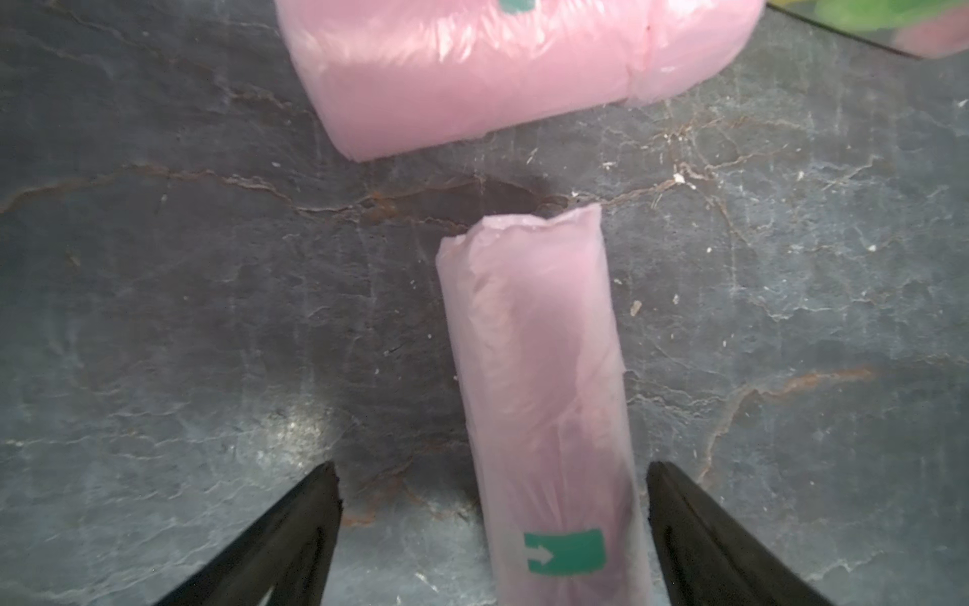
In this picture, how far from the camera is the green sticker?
8.5 cm.

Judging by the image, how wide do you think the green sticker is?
1.0 cm.

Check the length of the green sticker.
2.0 cm.

